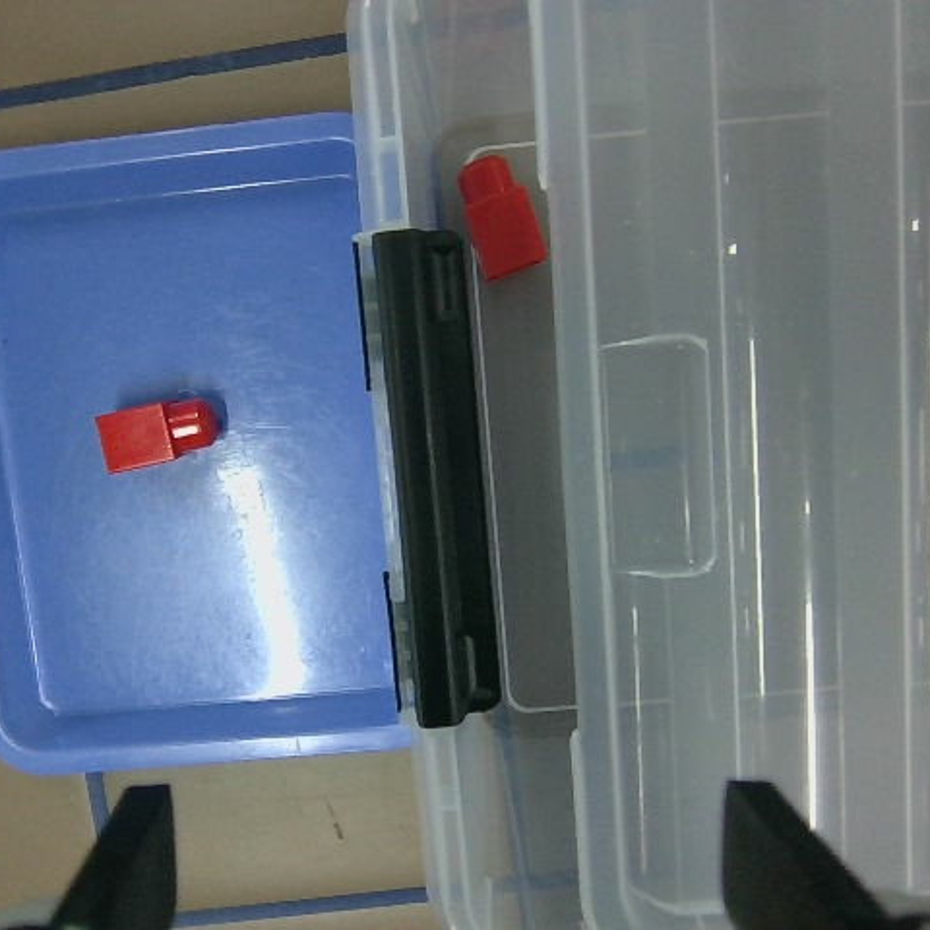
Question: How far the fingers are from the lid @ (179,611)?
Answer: 36.9 cm

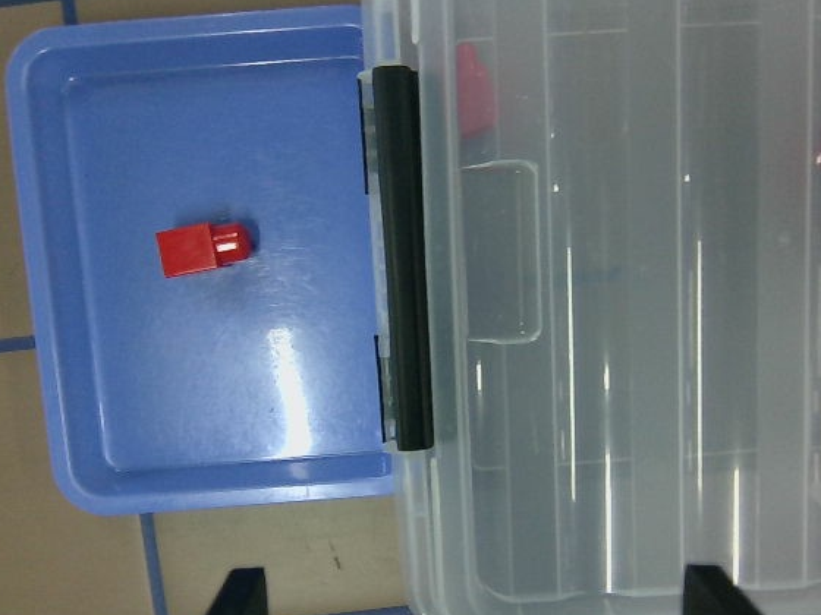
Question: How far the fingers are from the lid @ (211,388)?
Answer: 37.3 cm

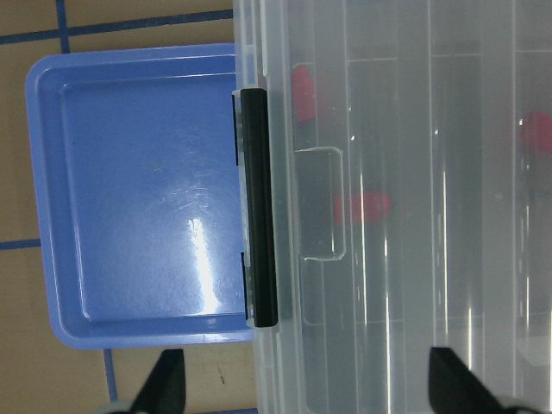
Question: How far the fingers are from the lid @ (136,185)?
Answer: 36.5 cm

